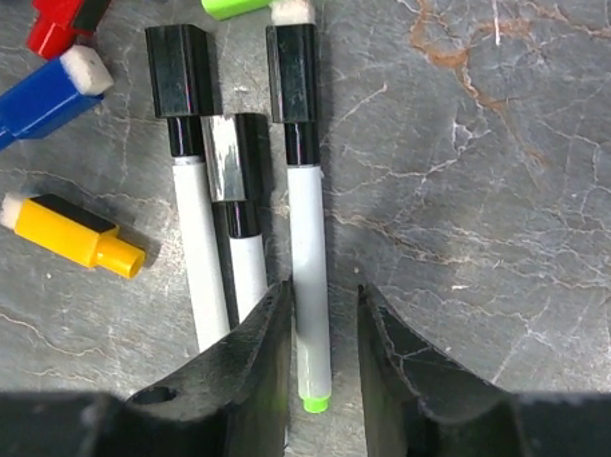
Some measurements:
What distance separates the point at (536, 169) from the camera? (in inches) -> 5.4in
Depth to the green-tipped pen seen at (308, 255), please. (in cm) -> 14.2cm
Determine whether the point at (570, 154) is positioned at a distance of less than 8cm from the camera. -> nope
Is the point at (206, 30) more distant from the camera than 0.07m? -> yep
